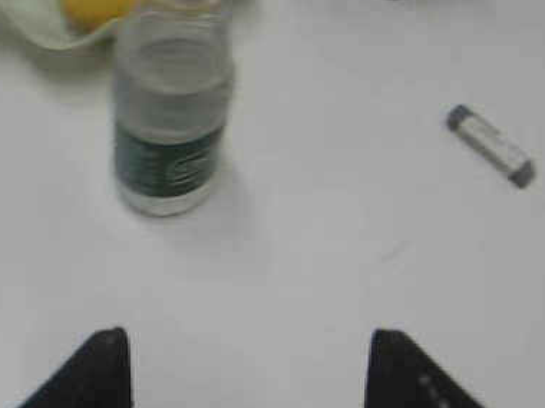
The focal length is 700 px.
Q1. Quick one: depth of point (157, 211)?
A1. Estimated at 37.6 centimetres.

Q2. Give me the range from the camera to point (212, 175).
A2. Point (212, 175) sits about 37.7 centimetres away.

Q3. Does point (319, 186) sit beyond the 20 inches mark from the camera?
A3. No.

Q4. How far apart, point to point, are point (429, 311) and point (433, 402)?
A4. It comes to 30.3 centimetres.

